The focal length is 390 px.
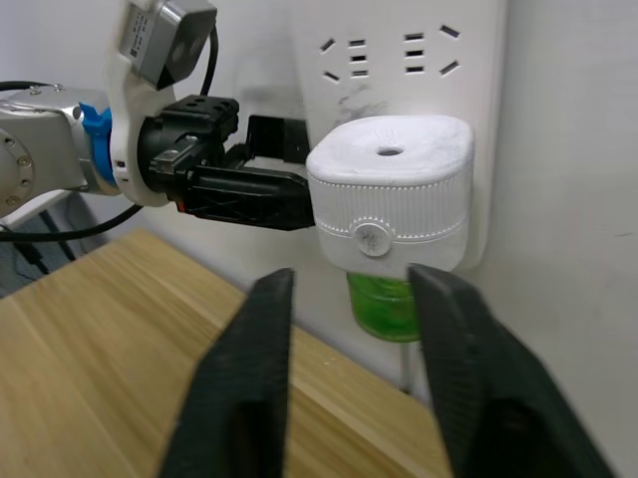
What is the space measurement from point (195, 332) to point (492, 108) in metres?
0.34

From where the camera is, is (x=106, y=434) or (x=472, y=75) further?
(x=106, y=434)

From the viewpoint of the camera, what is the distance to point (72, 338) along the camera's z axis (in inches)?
16.17

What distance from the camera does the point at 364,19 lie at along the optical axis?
168 mm

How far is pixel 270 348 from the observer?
70 mm

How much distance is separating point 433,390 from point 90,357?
40.4 centimetres

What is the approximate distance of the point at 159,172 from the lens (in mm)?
191

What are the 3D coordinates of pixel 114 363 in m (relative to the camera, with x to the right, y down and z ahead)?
(-0.198, 0.119, 0.376)

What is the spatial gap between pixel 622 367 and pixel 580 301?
45 mm

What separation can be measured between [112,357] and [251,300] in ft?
1.21

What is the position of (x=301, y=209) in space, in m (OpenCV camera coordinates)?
(-0.007, -0.014, 0.176)

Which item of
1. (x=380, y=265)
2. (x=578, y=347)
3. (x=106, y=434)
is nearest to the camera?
(x=380, y=265)

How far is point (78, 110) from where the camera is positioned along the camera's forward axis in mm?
209

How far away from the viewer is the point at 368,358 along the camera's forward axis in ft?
1.19

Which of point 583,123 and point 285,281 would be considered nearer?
point 285,281

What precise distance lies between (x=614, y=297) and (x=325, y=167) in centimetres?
16.6

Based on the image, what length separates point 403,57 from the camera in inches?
6.60

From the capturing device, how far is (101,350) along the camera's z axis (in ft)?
1.29

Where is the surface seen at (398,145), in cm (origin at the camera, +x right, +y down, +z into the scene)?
(2.9, -3.5, 14.2)

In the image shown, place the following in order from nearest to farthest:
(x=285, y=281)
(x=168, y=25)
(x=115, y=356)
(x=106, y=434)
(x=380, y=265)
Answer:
(x=285, y=281) → (x=380, y=265) → (x=168, y=25) → (x=106, y=434) → (x=115, y=356)

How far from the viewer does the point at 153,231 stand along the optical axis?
58.7 cm

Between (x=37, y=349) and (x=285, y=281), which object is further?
(x=37, y=349)

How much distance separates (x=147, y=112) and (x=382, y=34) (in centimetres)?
12.5
